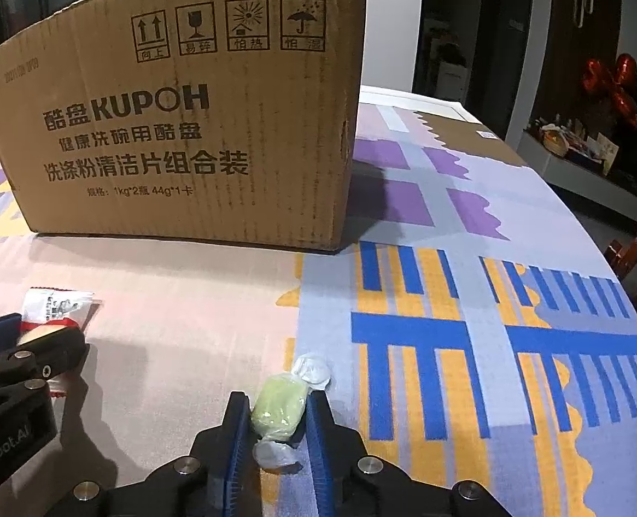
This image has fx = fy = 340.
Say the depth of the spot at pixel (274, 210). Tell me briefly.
Its depth is about 171mm.
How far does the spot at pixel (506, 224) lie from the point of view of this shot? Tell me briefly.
Roughly 241mm from the viewpoint.
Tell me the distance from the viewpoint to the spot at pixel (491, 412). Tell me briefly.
Roughly 124mm from the viewpoint.
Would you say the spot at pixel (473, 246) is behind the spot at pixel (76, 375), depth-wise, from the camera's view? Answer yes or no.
Yes
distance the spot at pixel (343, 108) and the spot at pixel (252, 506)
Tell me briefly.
Roughly 157mm.
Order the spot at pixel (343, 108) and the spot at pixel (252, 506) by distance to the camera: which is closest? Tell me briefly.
The spot at pixel (252, 506) is nearer.
